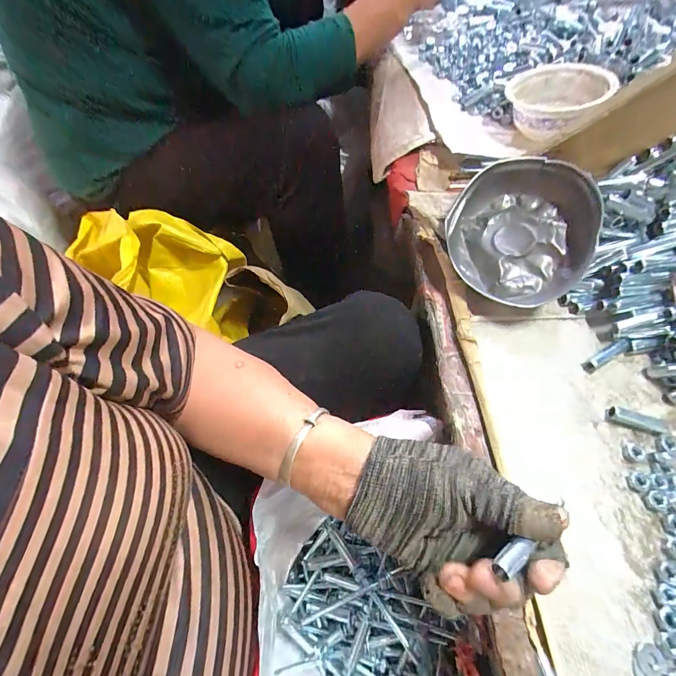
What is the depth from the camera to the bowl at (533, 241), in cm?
35.9
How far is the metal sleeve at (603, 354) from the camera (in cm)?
32.8
